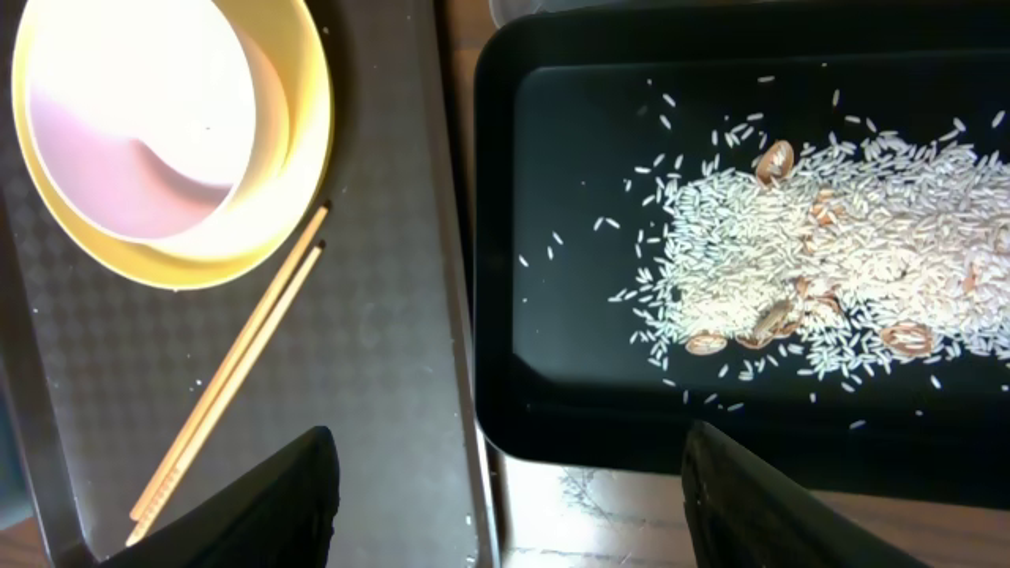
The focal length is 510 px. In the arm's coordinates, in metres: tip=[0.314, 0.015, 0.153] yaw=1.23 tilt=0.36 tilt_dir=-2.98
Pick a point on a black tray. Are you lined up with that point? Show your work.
Black tray: at (568, 316)
Where the gripper would land: (561, 316)
Offset right in the picture: about 0.003 m
Offset up in the picture: about 0.000 m
Picture right, in the arm's axes = (cos(yaw), sin(yaw)) = (cos(1.23), sin(1.23)) = (0.334, 0.942)
Picture up, in the arm's axes = (-sin(yaw), cos(yaw)) = (-0.942, 0.334)
Move = offset right * picture right + offset up * picture up = 0.003 * (0.334, 0.942) + 0.000 * (-0.942, 0.334) = (0.001, 0.003) m
Goal = tip + move = (0.314, 0.015) + (0.001, 0.003) = (0.315, 0.018) m
Distance to move = sqrt(0.001^2 + 0.003^2) = 0.003 m
Lined up (within 0.02 m)? 0.003 < 0.02, so yes
